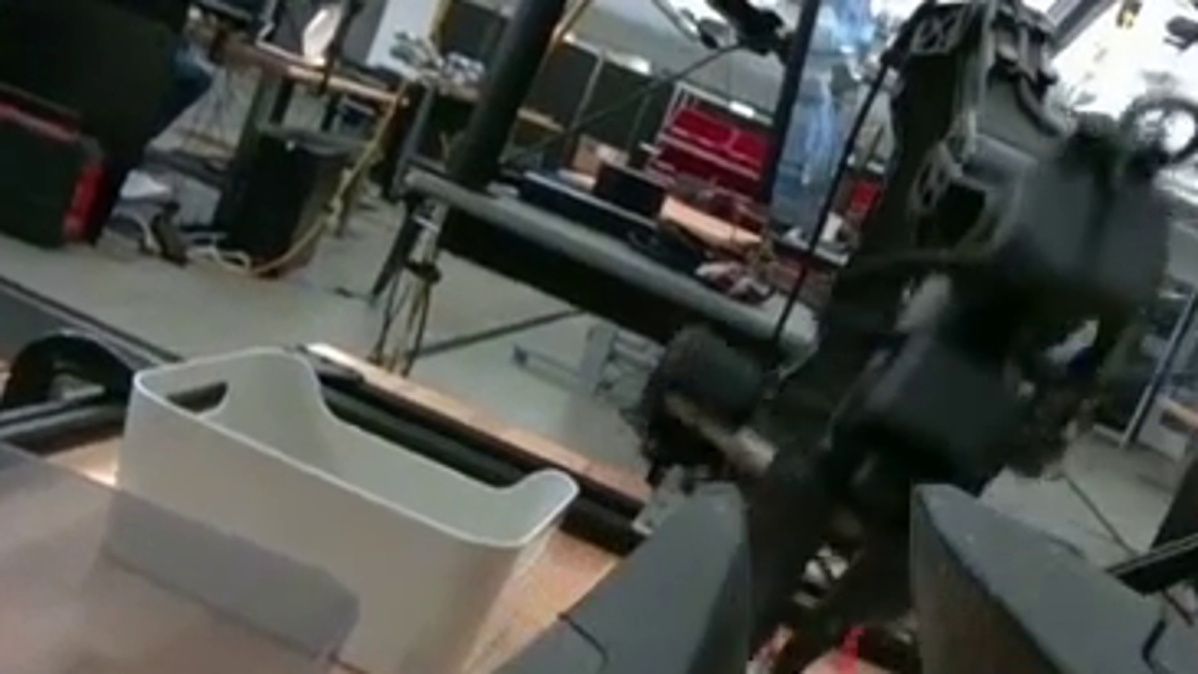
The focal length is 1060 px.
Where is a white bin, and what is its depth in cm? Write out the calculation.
Pixel: (250, 462)
Edges: (128, 426), (503, 590)
Size in pixels = sqrt((503 - 128)^2 + (590 - 426)^2) = 409 px
Real size ≈ 17.8 cm
Distance = focal length * real size / size in pixels = 1060 * 17.8 / 409 = 46.1 cm
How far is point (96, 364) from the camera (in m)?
0.599
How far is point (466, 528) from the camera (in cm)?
57.8
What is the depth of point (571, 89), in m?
3.702
